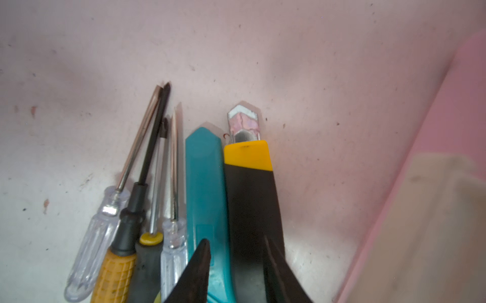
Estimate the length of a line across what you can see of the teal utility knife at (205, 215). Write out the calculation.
Actual size ≈ 2.6 cm
Opposite edges: (186, 217), (227, 214)
Size in the image = √((227 − 186)² + (217 − 214)²) = 41 px
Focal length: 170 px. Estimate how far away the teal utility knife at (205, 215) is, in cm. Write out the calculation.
Depth = focal length × actual size ÷ size in the image = 170 × 2.6 ÷ 41 = 10.8 cm
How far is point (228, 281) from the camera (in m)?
0.107
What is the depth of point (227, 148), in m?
0.109
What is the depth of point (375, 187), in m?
0.116
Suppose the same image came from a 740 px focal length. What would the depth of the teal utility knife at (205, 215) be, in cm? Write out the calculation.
Depth = focal length × actual size ÷ size in the image = 740 × 2.6 ÷ 41 = 46.9 cm
